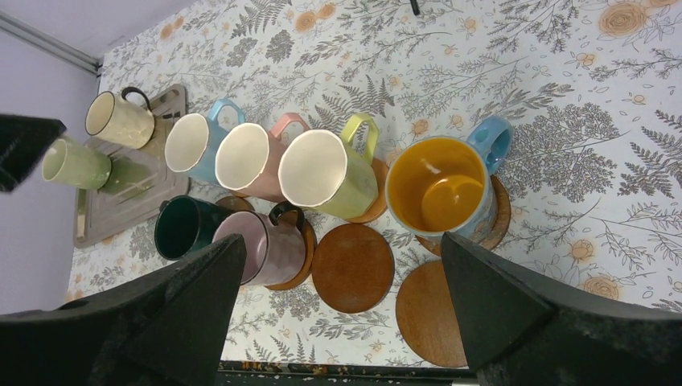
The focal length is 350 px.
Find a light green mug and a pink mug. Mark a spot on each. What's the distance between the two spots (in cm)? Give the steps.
Light green mug: at (76, 166), depth ≈ 67.3 cm
Pink mug: at (273, 239), depth ≈ 39.5 cm
Difference in the image plane ≈ 45.6 cm
Depth difference = 67.3 - 39.5 = 27.8 cm
Total distance = sqrt(difference in the image plane^2 + depth difference^2) = sqrt(45.6^2 + 27.8^2) = 53.4 cm
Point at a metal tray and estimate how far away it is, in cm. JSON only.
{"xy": [114, 207], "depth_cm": 70.3}
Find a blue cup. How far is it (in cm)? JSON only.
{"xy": [197, 134], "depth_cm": 46.1}
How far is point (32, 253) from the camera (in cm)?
74.4
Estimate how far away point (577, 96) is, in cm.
36.7
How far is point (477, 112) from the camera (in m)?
0.412
